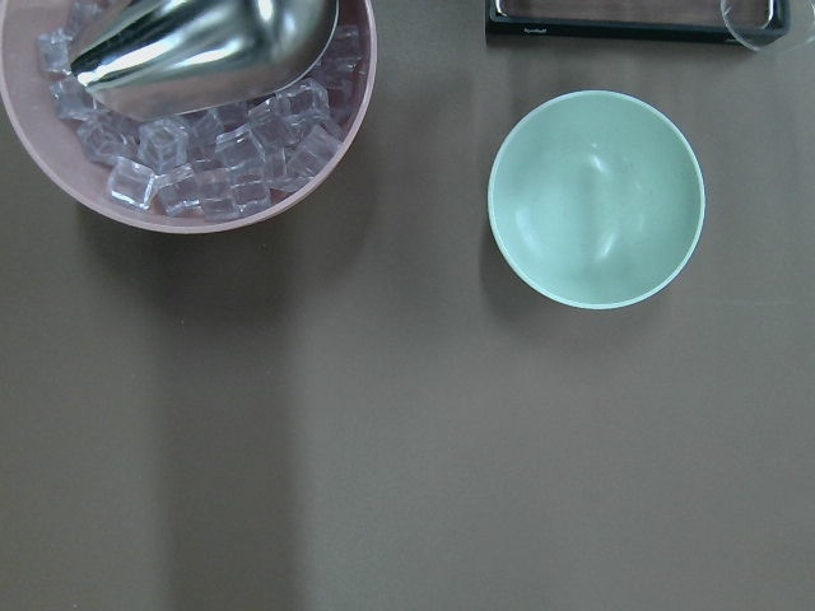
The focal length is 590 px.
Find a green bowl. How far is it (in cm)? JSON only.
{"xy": [599, 187], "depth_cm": 41.1}
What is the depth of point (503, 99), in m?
0.419
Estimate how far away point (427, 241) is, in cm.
41.2
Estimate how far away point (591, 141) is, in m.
0.399
